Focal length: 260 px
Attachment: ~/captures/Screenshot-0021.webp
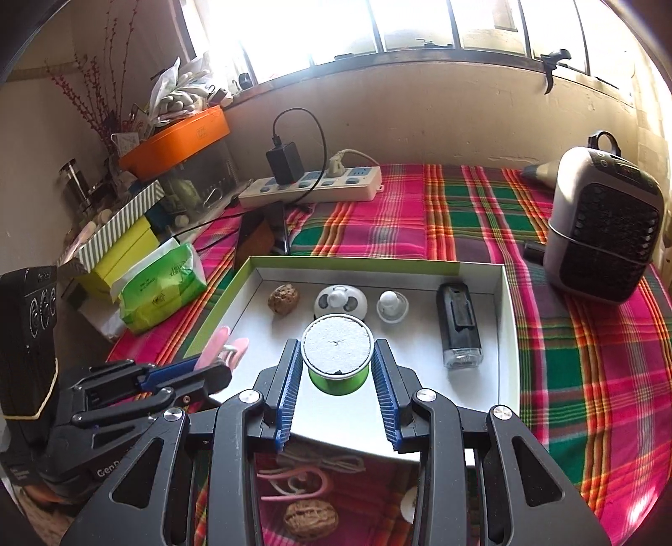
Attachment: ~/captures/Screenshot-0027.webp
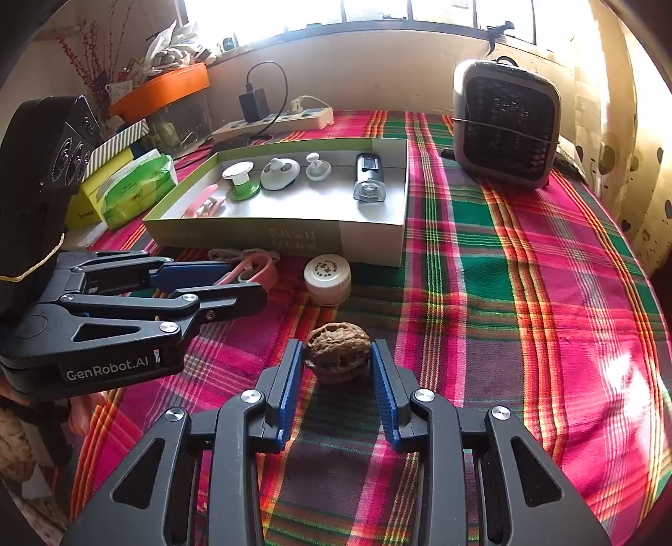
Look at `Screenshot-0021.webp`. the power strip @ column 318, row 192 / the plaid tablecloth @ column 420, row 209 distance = 15 centimeters
